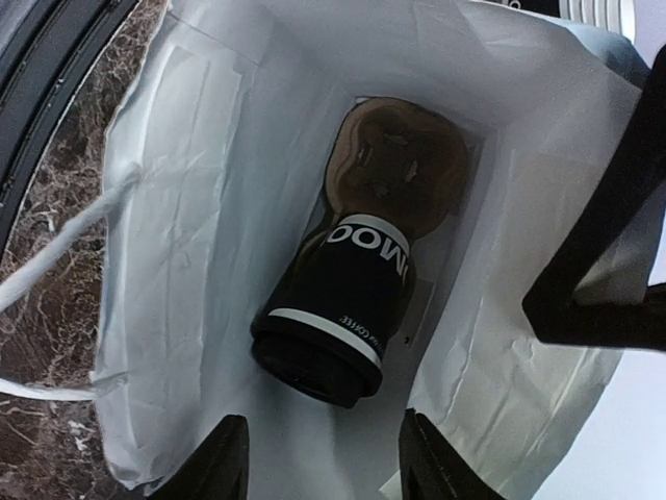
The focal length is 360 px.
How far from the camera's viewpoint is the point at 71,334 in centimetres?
22.3

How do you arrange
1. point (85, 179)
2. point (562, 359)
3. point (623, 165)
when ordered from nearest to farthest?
1. point (623, 165)
2. point (562, 359)
3. point (85, 179)

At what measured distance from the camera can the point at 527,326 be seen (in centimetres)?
9.2

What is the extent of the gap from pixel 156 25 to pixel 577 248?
25.4cm

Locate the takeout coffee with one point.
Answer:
(343,313)

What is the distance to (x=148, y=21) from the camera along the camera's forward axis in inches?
7.14

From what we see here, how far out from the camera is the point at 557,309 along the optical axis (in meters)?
0.079

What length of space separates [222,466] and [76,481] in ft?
1.170

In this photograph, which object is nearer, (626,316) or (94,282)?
(626,316)

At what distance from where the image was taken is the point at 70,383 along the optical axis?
0.232m

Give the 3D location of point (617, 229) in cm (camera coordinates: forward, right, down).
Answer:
(5.7, 6.1, -0.4)

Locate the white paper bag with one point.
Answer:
(198, 208)

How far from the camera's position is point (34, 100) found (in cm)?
15.8

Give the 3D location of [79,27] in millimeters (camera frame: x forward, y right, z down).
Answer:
(157, -153, -140)

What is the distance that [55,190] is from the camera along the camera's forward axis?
18.7 centimetres

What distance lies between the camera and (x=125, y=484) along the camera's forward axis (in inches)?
11.70

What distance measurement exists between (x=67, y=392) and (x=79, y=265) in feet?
0.391

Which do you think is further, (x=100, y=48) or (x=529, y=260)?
(x=100, y=48)

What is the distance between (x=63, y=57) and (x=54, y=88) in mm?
20
